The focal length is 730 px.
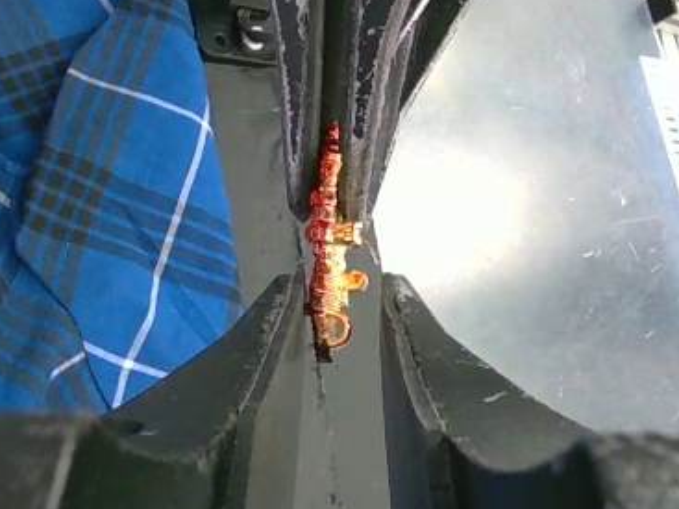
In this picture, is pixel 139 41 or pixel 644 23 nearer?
pixel 139 41

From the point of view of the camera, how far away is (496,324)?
0.467 meters

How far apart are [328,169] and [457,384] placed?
61 mm

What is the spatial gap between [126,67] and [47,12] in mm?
48

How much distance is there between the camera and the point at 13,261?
0.299 m

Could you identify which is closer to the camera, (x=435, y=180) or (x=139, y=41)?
(x=139, y=41)

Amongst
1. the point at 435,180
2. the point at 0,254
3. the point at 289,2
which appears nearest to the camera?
the point at 289,2

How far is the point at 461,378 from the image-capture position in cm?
9.3

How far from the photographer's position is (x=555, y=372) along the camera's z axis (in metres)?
0.485

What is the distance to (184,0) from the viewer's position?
0.377 m

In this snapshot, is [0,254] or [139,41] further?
[139,41]

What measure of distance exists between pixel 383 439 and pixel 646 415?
240 mm

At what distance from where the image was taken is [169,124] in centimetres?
35.0

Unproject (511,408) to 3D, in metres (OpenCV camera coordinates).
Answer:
(0.019, 0.017, 0.082)

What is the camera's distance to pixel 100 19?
36.2 centimetres

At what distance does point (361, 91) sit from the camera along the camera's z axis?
0.131m

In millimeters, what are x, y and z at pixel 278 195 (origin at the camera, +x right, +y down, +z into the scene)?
(-34, -33, 395)

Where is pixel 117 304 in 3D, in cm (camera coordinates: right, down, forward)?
(-9.5, 2.1, 31.0)

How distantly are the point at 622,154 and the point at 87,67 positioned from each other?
0.447 meters

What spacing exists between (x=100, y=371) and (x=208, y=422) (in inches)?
9.60

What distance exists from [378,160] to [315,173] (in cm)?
1.6

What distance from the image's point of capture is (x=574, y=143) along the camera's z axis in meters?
0.571

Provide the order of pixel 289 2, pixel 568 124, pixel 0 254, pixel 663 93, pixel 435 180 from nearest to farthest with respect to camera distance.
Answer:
pixel 289 2 < pixel 0 254 < pixel 435 180 < pixel 568 124 < pixel 663 93
